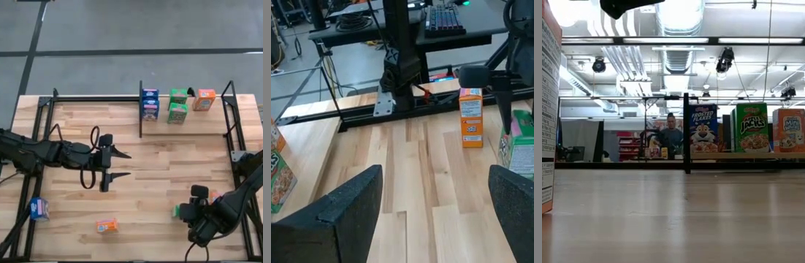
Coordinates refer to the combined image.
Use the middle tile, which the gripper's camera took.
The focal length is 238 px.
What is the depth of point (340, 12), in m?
1.098
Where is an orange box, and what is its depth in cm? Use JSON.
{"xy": [470, 116], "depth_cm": 45.2}
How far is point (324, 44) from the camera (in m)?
1.005
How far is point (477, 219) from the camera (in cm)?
37.2
